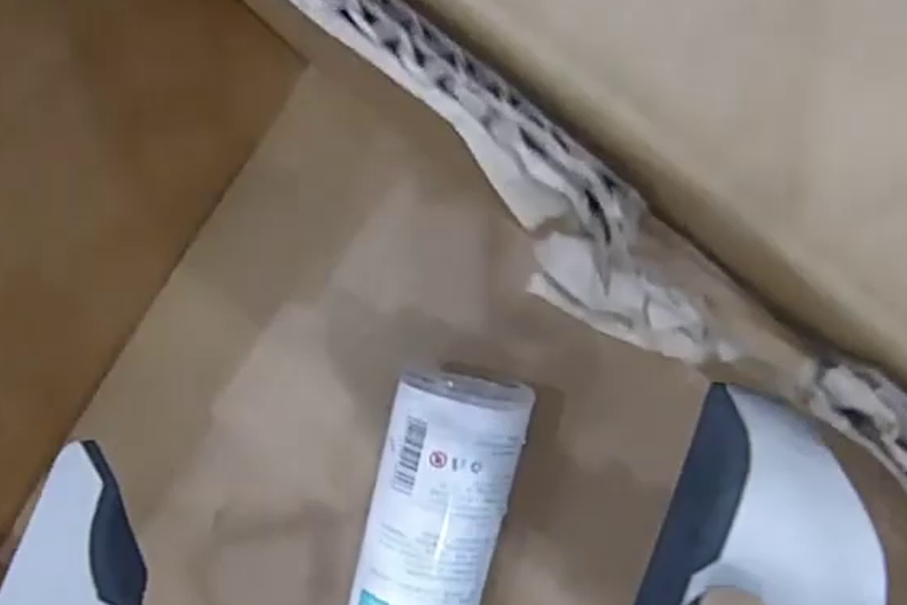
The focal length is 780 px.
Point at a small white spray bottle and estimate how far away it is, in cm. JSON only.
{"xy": [432, 549], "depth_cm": 22.2}
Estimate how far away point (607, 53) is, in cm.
8.4
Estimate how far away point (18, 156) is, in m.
0.169
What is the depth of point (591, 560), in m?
0.246
